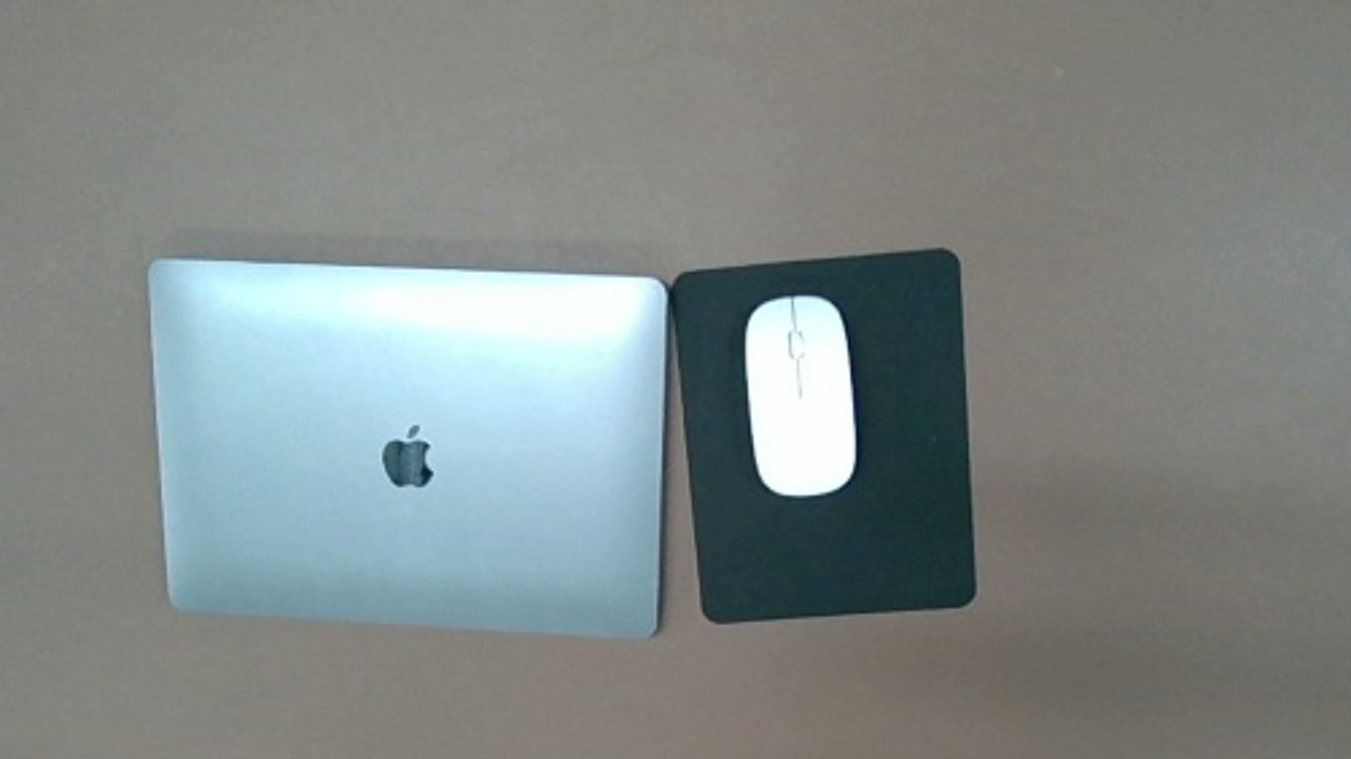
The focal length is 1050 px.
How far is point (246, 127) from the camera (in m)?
0.592
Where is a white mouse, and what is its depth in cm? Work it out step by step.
Pixel: (792, 343)
Edges: (791, 296), (809, 497)
Size in the image = √((809 − 791)² + (497 − 296)²) = 202 px
Physical size ≈ 11.5 cm
Distance = focal length × physical size ÷ size in the image = 1050 × 11.5 ÷ 202 = 59.8 cm
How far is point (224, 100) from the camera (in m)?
0.590
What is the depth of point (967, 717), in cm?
63.7
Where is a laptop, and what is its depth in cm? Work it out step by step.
Pixel: (399, 448)
Edges: (159, 438), (662, 457)
Size in the image = √((662 − 159)² + (457 − 438)²) = 503 px
Physical size ≈ 30.3 cm
Distance = focal length × physical size ÷ size in the image = 1050 × 30.3 ÷ 503 = 63.3 cm
